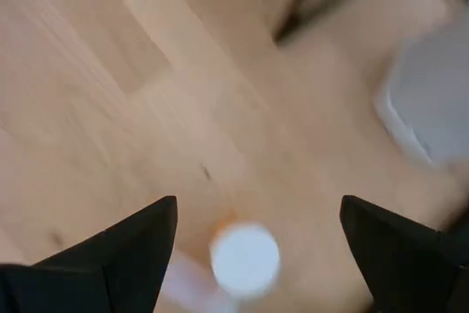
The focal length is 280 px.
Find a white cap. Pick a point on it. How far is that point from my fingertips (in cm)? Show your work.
Where the fingertips would meet: pixel (258, 206), depth ≈ 10.9 cm
White cap: pixel (244, 248), depth ≈ 17.7 cm
Ahead = object depth - fingertip depth = 17.7 - 10.9 = 6.8 cm
Right of the fingertips ≈ -0.2 cm
Down from the fingertips ≈ 3.8 cm
Distance = √(ahead² + right² + down²) = √(6.8² + (-0.2)² + 3.8²) = 7.8 cm
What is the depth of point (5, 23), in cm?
22.1
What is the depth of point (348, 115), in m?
0.263
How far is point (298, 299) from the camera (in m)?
0.244
